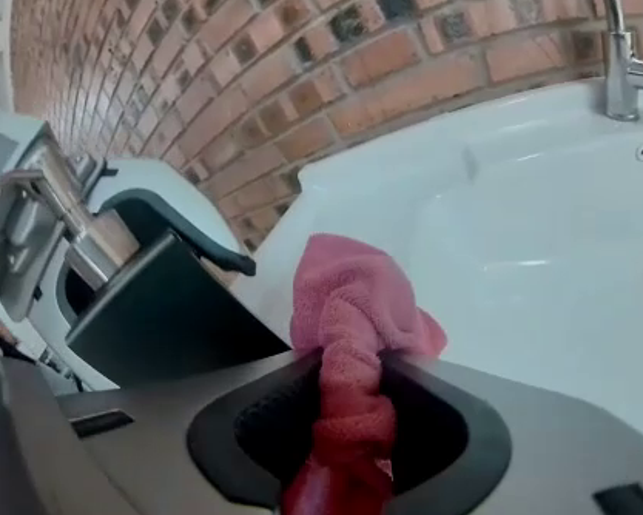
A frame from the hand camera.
Operator: I want to know how far the surface at (437, 164) is from the camera. Report lengths in m.
Robot: 0.289 m
Operator: Can you tell how far the surface at (265, 370) is from the camera in m?
Robot: 0.085 m
Operator: How far is the surface at (455, 252) from me, looking through this camera in m?
Robot: 0.234 m
Operator: How do the surface at (235, 162) and the surface at (404, 218) compare, which is closer to the camera?
Robot: the surface at (404, 218)
Operator: Depth comparison between the surface at (492, 121) and the surface at (525, 193): which is farther?
Robot: the surface at (492, 121)
